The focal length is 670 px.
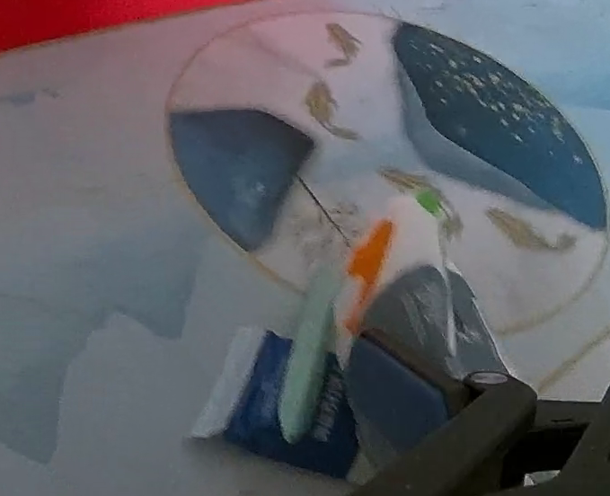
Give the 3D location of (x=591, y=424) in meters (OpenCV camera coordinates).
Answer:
(0.042, 0.025, 0.089)

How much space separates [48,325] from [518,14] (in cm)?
41.2

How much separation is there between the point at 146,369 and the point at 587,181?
263 millimetres

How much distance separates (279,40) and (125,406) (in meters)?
0.24

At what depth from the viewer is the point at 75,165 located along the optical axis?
28.6cm

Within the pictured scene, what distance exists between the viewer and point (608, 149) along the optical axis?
0.38m

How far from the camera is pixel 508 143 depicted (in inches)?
14.29

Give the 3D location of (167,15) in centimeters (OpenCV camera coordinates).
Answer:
(-7.9, -13.8, 37.9)

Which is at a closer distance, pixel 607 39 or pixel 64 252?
pixel 64 252

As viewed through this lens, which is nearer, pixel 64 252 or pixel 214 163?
pixel 64 252

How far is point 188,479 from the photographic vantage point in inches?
8.16

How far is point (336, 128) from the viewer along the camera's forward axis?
0.34 meters

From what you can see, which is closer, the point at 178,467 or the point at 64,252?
the point at 178,467

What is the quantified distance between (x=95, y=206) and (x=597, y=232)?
0.819 ft

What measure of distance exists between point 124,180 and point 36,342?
91mm

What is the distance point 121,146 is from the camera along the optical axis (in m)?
0.30

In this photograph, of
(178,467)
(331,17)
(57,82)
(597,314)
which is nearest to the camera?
(178,467)

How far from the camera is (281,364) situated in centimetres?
22.9

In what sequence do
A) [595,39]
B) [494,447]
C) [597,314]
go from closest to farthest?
[494,447] → [597,314] → [595,39]

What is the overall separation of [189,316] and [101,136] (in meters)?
0.11

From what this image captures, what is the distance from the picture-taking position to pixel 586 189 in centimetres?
35.3

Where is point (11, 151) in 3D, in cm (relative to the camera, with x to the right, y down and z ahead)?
(-13.2, -4.3, 28.3)

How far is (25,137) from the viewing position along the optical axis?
11.44 inches
